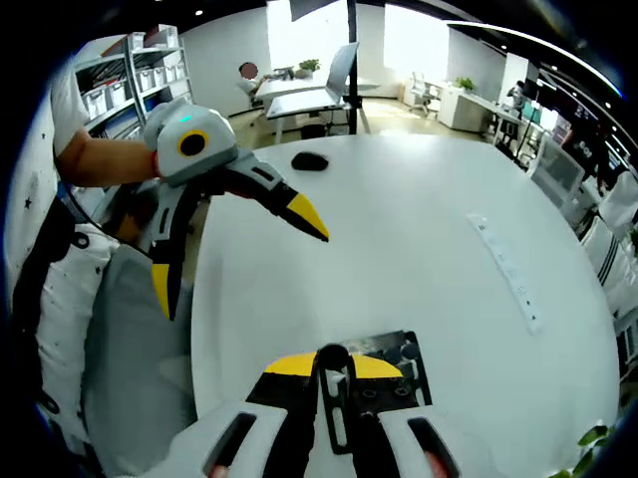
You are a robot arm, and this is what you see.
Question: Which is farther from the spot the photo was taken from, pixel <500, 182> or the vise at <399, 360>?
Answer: Pixel <500, 182>.

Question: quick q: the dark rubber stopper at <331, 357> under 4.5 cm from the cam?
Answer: No.

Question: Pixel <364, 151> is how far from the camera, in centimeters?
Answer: ~56.8 cm.

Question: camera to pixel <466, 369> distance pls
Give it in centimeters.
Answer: ~23.0 cm.

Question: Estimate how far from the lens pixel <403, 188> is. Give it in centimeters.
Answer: ~46.2 cm.

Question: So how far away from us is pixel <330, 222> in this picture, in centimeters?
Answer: ~39.9 cm.

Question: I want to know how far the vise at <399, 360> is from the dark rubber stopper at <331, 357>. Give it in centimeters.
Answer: ~12.1 cm.

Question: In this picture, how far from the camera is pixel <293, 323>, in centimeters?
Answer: ~28.8 cm.

